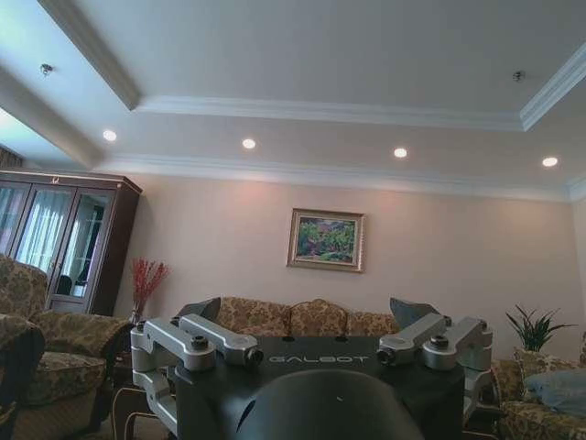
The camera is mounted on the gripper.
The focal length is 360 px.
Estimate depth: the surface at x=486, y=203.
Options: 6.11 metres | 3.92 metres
3.92 metres
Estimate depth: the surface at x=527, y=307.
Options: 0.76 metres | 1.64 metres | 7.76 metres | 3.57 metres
3.57 metres
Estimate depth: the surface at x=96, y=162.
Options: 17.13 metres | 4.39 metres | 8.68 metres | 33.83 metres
4.39 metres
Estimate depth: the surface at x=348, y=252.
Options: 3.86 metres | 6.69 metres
3.86 metres
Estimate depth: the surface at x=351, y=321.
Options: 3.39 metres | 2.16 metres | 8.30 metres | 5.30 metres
3.39 metres
